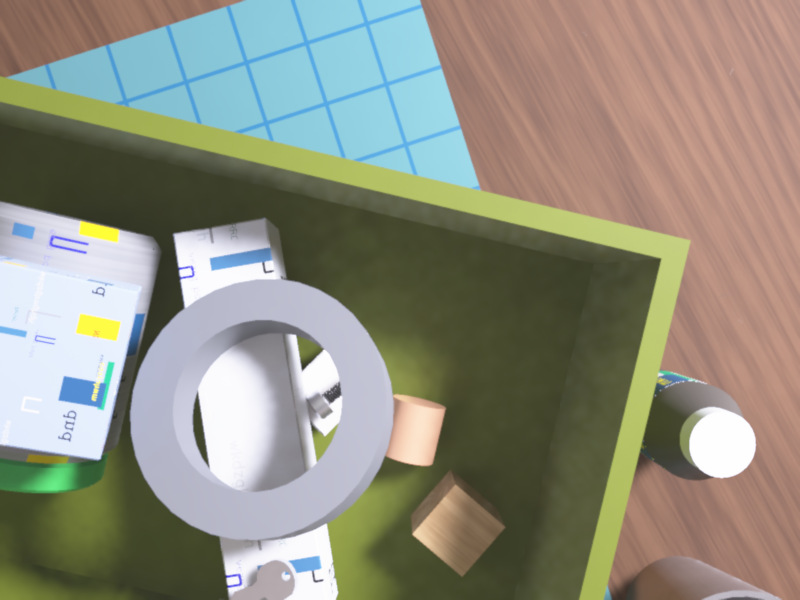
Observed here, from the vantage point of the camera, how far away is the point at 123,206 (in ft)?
1.525

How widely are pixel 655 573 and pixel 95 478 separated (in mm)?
306

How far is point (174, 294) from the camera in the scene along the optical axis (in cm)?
46.6

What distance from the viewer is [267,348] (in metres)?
0.400

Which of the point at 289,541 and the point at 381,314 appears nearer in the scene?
the point at 289,541

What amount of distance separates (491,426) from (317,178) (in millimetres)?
191

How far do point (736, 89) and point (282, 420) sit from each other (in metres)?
0.317

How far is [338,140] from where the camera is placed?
468 millimetres

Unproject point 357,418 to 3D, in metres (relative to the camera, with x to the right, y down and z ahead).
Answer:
(-0.018, 0.051, 0.354)

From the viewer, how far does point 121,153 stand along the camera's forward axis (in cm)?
46.4

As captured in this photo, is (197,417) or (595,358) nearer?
(595,358)

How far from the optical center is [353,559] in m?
0.471

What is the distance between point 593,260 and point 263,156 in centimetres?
19.3

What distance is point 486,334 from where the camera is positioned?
46.9 centimetres

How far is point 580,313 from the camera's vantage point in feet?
1.541

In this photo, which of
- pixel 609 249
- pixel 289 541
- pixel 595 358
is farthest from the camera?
pixel 595 358

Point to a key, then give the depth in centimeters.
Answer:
(270, 582), 38.4 centimeters

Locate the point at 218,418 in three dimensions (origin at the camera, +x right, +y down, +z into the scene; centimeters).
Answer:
(-8.8, 5.7, 39.8)
